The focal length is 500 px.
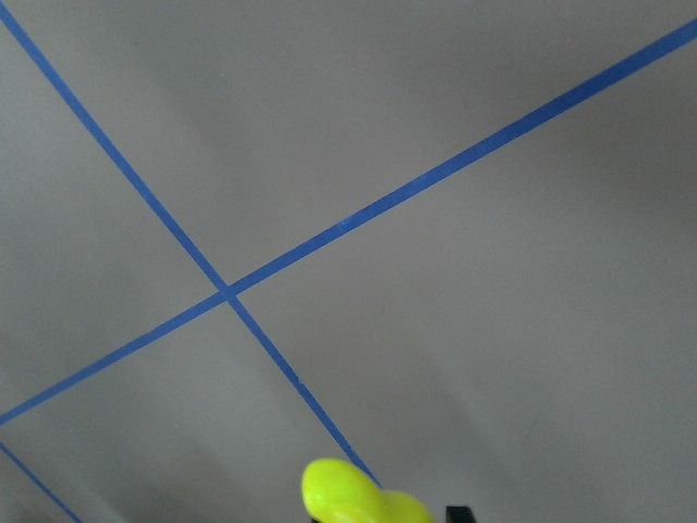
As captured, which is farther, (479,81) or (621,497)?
(621,497)

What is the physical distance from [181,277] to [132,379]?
140mm

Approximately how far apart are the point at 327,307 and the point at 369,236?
0.074m

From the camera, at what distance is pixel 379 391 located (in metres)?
0.433

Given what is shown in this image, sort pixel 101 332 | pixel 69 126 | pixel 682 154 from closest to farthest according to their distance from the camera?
pixel 682 154 → pixel 69 126 → pixel 101 332

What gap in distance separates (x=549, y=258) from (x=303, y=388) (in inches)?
9.31

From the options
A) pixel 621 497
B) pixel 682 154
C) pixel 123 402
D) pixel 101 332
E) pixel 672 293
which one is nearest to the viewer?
pixel 682 154

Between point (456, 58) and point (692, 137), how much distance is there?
149mm

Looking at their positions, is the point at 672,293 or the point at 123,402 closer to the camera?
the point at 672,293

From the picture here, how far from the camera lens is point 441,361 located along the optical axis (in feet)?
1.334

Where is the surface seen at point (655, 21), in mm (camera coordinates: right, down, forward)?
(172, -134, 281)

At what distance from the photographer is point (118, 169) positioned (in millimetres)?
393

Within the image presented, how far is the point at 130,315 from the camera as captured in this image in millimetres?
455

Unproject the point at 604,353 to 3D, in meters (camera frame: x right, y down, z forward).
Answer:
(0.191, 0.070, 0.374)

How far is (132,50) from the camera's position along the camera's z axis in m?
0.350

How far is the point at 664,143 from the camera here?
1.004 ft

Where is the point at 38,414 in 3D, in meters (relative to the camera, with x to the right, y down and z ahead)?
(-0.338, 0.169, 0.545)

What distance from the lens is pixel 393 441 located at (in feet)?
1.489

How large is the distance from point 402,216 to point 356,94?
90 millimetres

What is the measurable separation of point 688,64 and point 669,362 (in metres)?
0.207

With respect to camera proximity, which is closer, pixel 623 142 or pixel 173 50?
pixel 623 142

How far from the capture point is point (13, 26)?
0.360 meters

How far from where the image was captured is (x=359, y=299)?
1.307ft
